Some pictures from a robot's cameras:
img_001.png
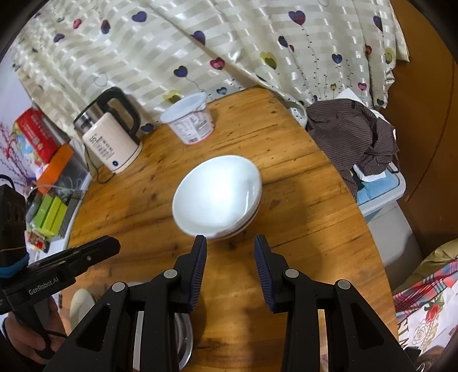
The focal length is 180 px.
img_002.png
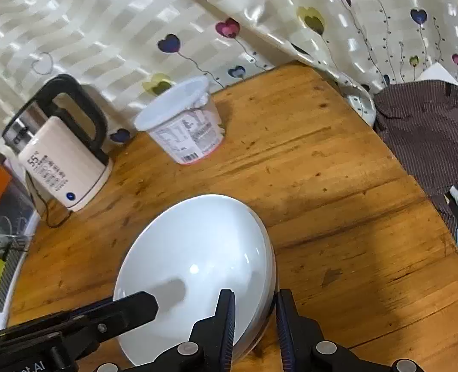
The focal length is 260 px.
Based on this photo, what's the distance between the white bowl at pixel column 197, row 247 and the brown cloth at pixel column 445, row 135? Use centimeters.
52.4cm
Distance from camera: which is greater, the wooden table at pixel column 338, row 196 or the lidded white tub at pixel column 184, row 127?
The lidded white tub
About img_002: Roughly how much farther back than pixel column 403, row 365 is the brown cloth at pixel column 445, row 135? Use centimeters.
34.2cm
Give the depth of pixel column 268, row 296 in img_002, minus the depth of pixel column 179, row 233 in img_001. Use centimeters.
-15.5cm
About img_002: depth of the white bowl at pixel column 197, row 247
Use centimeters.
17.6cm
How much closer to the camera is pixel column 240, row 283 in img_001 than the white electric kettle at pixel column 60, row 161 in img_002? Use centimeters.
23.3cm
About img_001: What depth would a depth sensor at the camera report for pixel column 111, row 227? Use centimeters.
34.2cm
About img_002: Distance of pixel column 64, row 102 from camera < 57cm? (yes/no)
Yes
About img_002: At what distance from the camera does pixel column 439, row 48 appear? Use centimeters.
45.9cm
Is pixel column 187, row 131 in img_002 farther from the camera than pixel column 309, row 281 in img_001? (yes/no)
Yes
